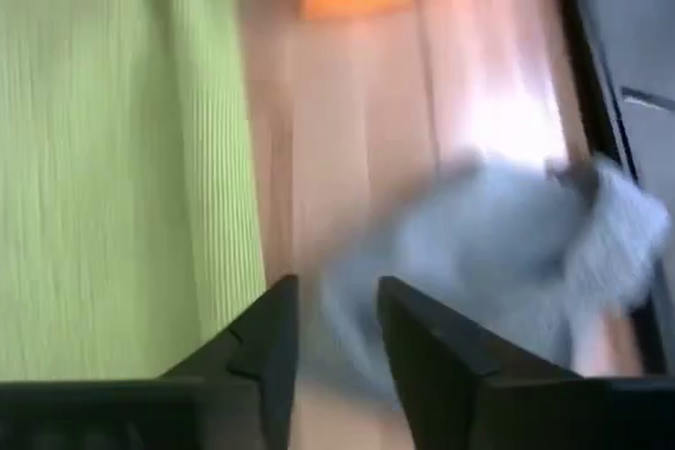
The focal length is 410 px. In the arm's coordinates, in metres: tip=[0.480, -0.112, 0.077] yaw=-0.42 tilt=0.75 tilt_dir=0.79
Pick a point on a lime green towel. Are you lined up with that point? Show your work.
Lime green towel: at (89, 263)
Going straight down, the gripper lands at: (283, 322)
Gap right in the picture: about -0.081 m
Gap up in the picture: about 0.021 m
Picture right, in the arm's axes = (cos(yaw), sin(yaw)) = (cos(-0.42), sin(-0.42)) = (0.913, -0.408)
Picture up, in the arm's axes = (-sin(yaw), cos(yaw)) = (0.408, 0.913)
Move = gap right * picture right + gap up * picture up = -0.081 * (0.913, -0.408) + 0.021 * (0.408, 0.913) = (-0.065, 0.052) m
Target = tip + move = (0.480, -0.112) + (-0.065, 0.052) = (0.415, -0.060) m
Distance to move = sqrt((-0.065)^2 + 0.052^2) = 0.083 m
Lined up (within 0.02 m)? 0.083 >= 0.02, so no
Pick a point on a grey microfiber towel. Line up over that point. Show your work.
Grey microfiber towel: at (525, 244)
Going straight down, the gripper lands at: (283, 322)
Gap right in the picture: about 0.105 m
Gap up in the picture: about 0.035 m
Picture right, in the arm's axes = (cos(yaw), sin(yaw)) = (cos(-0.42), sin(-0.42)) = (0.913, -0.408)
Picture up, in the arm's axes = (-sin(yaw), cos(yaw)) = (0.408, 0.913)
Move = gap right * picture right + gap up * picture up = 0.105 * (0.913, -0.408) + 0.035 * (0.408, 0.913) = (0.110, -0.011) m
Target = tip + move = (0.480, -0.112) + (0.110, -0.011) = (0.590, -0.123) m
Distance to move = sqrt(0.110^2 + (-0.011)^2) = 0.111 m
Already lined up (within 0.02 m)? 0.111 >= 0.02, so no
